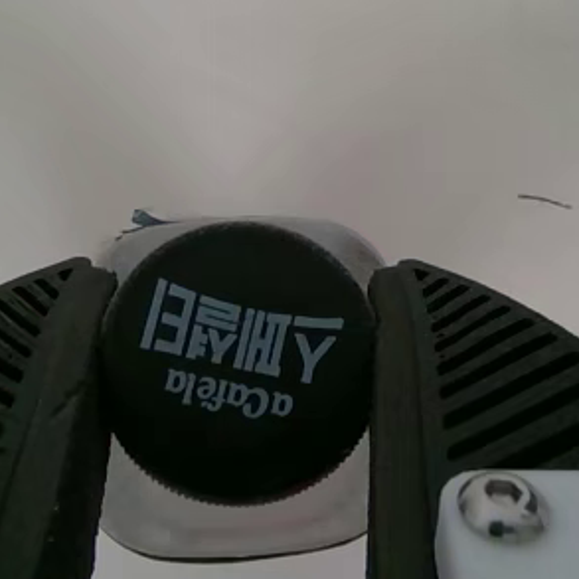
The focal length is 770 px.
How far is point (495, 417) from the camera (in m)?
0.087
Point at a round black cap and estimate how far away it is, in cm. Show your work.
Pixel: (238, 329)
Edge pixels: (237, 222), (237, 502)
Apparent size = 502 - 222 = 280 px
Real size ~ 3.9 cm
Distance = focal length * real size / apparent size = 770 * 3.9 / 280 = 10.7 cm
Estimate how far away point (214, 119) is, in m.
0.293
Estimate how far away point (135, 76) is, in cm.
29.0
